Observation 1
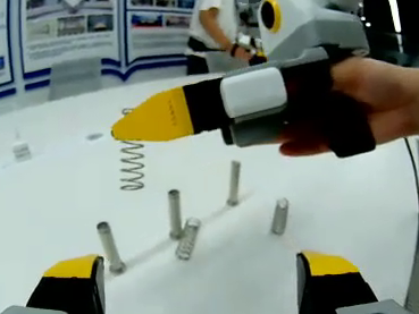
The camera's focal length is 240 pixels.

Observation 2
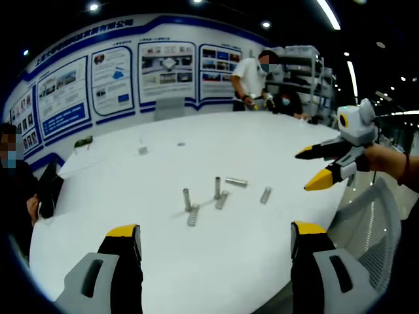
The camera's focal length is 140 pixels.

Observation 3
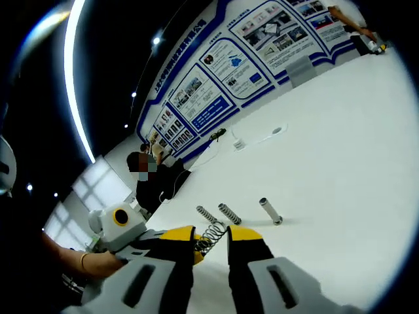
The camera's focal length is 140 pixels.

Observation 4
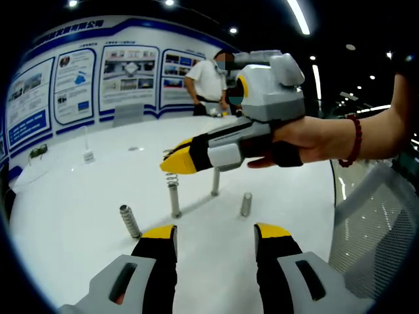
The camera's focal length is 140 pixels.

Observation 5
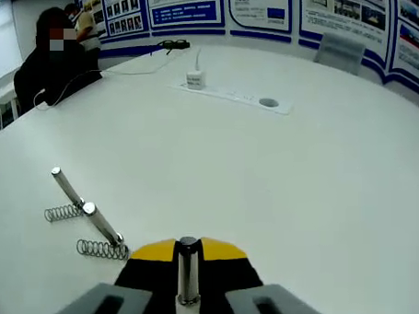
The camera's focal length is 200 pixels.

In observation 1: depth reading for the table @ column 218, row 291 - 7 in
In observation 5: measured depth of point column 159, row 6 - 78 in
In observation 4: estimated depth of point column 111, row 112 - 61 in
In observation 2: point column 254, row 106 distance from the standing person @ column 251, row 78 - 15 in
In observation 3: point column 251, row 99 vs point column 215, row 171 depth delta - 58 in
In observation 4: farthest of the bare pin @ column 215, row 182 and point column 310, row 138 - The bare pin @ column 215, row 182
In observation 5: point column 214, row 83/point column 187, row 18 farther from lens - Point column 187, row 18
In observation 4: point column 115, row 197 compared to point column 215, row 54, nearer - Point column 115, row 197
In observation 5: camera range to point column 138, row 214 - 7 in
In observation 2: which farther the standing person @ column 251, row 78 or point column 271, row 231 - The standing person @ column 251, row 78
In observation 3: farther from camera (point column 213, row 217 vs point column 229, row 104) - Point column 229, row 104
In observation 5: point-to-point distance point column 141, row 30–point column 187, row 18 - 36 in
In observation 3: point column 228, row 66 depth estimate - 71 in
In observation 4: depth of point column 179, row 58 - 77 in
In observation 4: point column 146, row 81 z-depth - 69 in
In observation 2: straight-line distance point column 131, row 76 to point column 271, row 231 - 92 in
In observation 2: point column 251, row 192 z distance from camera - 13 in
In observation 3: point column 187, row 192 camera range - 24 in
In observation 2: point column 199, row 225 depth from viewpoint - 10 in
